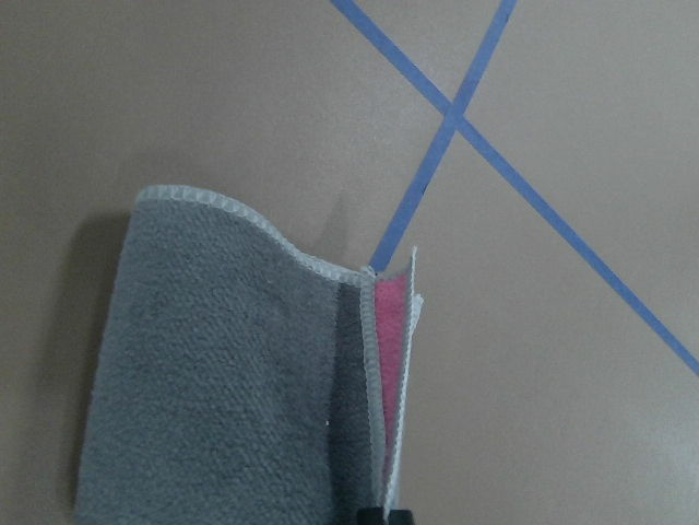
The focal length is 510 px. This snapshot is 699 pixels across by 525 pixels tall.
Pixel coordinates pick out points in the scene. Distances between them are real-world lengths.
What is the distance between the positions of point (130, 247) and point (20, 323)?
0.04m

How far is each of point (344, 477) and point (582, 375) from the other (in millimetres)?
210

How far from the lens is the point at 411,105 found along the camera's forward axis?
0.27 m

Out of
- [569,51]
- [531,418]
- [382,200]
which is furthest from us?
[569,51]

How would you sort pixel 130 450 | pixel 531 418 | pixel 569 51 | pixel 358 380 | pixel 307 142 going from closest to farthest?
pixel 130 450 < pixel 358 380 < pixel 307 142 < pixel 531 418 < pixel 569 51

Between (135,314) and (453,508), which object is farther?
(453,508)

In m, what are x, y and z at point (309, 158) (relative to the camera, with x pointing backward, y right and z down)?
(-0.235, -0.019, -0.049)

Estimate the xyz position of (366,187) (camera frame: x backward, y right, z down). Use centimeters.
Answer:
(-25.1, 0.8, -3.8)

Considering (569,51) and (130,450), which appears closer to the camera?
(130,450)

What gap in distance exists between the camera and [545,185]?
1.060ft

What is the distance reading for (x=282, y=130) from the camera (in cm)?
22.9

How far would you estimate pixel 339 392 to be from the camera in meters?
0.20

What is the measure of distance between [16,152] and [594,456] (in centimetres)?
36.2

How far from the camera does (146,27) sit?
0.662 ft

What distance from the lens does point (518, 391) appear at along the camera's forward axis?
11.77 inches

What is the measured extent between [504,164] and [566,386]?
0.481 feet

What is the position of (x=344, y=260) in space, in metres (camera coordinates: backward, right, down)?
(-0.240, -0.002, -0.002)

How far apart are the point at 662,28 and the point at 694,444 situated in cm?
33.6

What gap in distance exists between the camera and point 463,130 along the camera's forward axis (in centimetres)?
28.9

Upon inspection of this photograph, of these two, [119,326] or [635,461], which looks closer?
[119,326]

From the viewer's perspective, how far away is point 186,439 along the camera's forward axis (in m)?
0.18

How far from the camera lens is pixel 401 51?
268 mm

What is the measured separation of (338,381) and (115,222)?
106 mm
